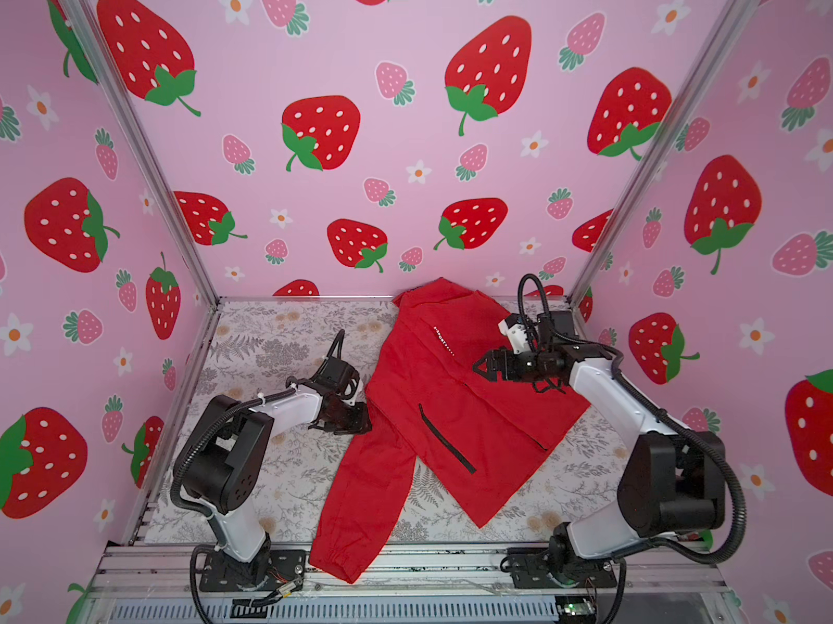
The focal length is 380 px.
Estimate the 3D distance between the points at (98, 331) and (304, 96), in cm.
65.4
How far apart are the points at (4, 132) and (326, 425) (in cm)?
71.7
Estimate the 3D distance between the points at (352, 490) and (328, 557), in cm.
14.3
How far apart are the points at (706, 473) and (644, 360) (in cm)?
59.1
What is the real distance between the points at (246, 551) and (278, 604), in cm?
18.2
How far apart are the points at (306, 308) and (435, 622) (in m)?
0.86
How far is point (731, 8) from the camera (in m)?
0.70
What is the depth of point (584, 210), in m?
1.04
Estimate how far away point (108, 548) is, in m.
0.78
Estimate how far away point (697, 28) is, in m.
0.73
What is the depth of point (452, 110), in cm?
84.3
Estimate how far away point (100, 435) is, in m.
0.77
